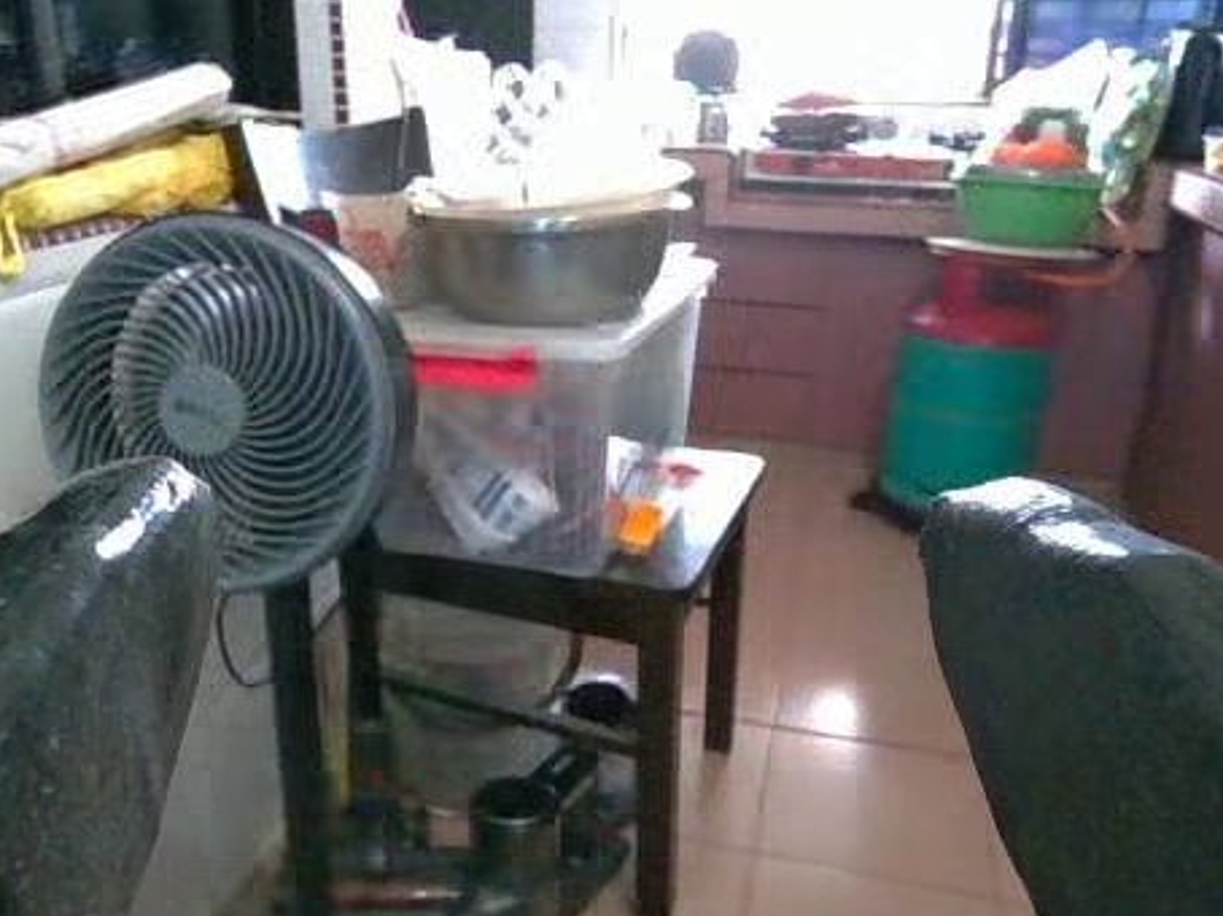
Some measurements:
[request] How wide is the steel bowl where the fingers would close on it?
[reply] 102 millimetres
[request] How long do you think the steel bowl is?
[reply] 230 millimetres
